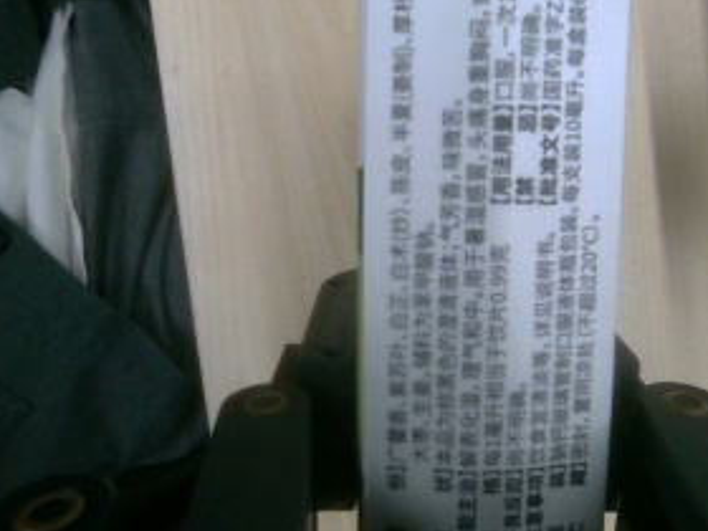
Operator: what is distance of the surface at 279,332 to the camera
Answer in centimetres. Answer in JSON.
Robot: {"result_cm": 19.0}
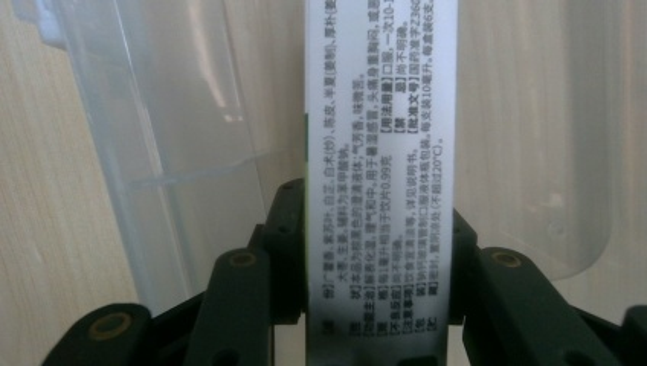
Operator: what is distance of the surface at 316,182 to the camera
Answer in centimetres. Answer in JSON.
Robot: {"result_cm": 6.5}
